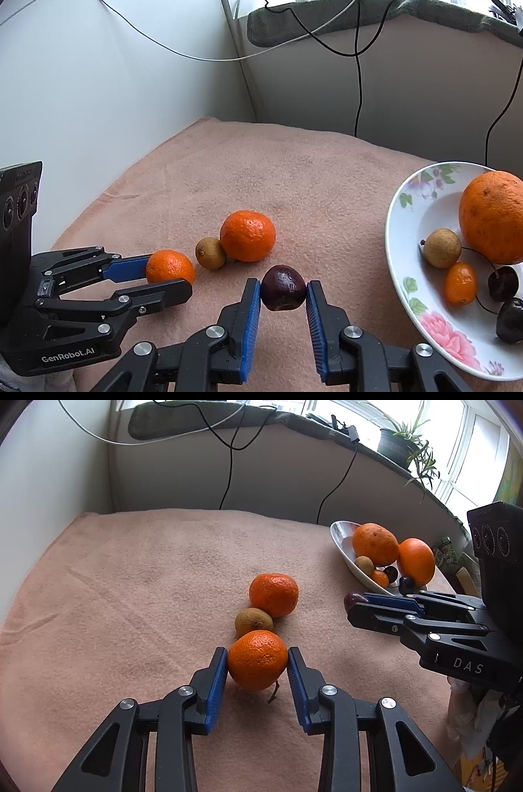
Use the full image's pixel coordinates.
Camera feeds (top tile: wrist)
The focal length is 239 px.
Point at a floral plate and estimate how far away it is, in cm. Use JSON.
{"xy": [406, 230], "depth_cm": 14.2}
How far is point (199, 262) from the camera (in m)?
0.175
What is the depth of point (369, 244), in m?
0.168
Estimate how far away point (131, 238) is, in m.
0.227
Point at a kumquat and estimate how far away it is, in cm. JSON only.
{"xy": [461, 283], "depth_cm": 10.8}
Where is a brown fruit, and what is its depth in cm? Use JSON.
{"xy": [442, 248], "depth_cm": 12.3}
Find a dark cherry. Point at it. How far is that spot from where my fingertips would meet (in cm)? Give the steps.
Where the fingertips would meet: at (282, 292), depth: about 12.9 cm
Dark cherry: at (283, 288), depth: about 11.7 cm
Ahead = object depth - fingertip depth = 11.7 - 12.9 = -1.2 cm
Right of the fingertips: about 0.0 cm
Down from the fingertips: about -0.6 cm
Total distance = sqrt(ahead^2 + right^2 + down^2) = sqrt((-1.2)^2 + 0.0^2 + (-0.6)^2) = 1.3 cm
